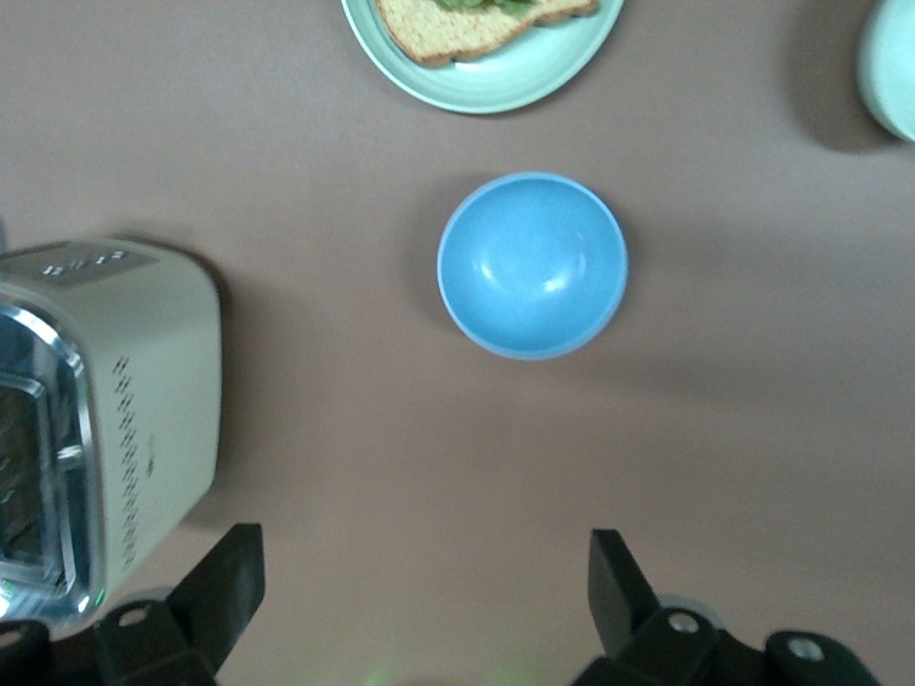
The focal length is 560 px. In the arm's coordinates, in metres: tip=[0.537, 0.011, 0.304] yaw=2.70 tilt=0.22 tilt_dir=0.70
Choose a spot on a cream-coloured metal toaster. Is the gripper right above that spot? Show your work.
Cream-coloured metal toaster: pixel (102, 429)
Spot straight below the gripper: (481, 327)
Gap right in the image ≈ -0.228 m
Gap up in the image ≈ -0.034 m
Image right, in the arm's axes = (cos(yaw), sin(yaw)) = (cos(2.70), sin(2.70)) = (-0.904, 0.427)
Image up, in the arm's axes = (-sin(yaw), cos(yaw)) = (-0.427, -0.904)
Move = gap right · image right + gap up · image up = -0.228 · (-0.904, 0.427) + (-0.034) · (-0.427, -0.904) = (0.221, -0.067) m
New position = tip + move = (0.537, 0.011) + (0.221, -0.067) = (0.758, -0.056) m
Length of the move = √(0.221² + (-0.067)²) = 0.231 m
Lined up (within 0.02 m)? 0.231 ≥ 0.02, so no
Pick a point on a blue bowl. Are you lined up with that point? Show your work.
Blue bowl: pixel (531, 265)
Spot straight below the gripper: (481, 327)
Gap right in the image ≈ 0.038 m
Gap up in the image ≈ 0.044 m
Image right, in the arm's axes = (cos(yaw), sin(yaw)) = (cos(2.70), sin(2.70)) = (-0.904, 0.427)
Image up, in the arm's axes = (-sin(yaw), cos(yaw)) = (-0.427, -0.904)
Move = gap right · image right + gap up · image up = 0.038 · (-0.904, 0.427) + 0.044 · (-0.427, -0.904) = (-0.053, -0.024) m
New position = tip + move = (0.537, 0.011) + (-0.053, -0.024) = (0.484, -0.013) m
Length of the move = √((-0.053)² + (-0.024)²) = 0.058 m
Lined up (within 0.02 m)? 0.058 ≥ 0.02, so no
